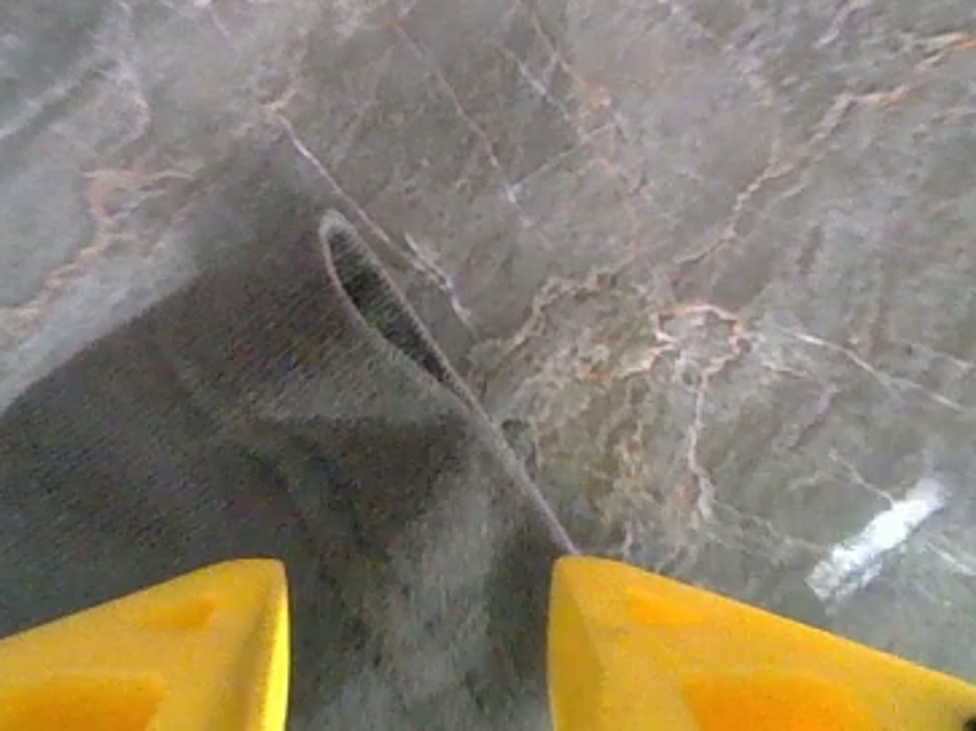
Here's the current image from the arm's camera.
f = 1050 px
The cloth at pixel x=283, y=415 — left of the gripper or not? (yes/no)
yes
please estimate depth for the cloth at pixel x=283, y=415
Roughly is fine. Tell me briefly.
About 13cm.
